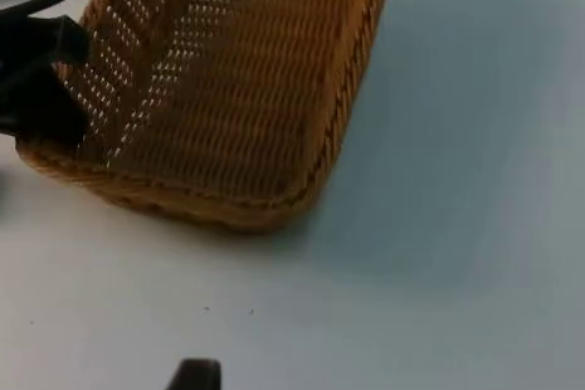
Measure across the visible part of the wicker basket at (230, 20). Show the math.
Real size ≈ 19.4 cm
Edges: (92, 0), (357, 85)
Size in the image = √((357 - 92)² + (85 - 0)²) = 278 px
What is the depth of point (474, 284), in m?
0.460
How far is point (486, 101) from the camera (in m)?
0.562
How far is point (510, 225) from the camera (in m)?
0.487
